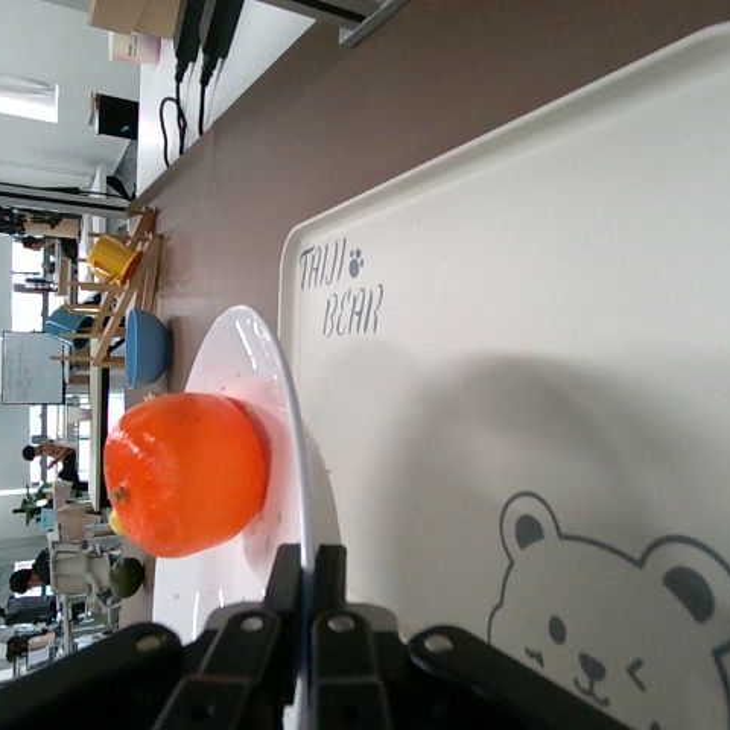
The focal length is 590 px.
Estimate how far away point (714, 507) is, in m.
0.179
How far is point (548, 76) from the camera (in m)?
0.244
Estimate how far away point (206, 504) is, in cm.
23.3
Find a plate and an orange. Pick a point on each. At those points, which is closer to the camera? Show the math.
Plate: pixel (239, 364), depth ≈ 25.3 cm
Orange: pixel (186, 472), depth ≈ 23.0 cm
Comparison: 23.0 < 25.3
Closer to the camera: orange
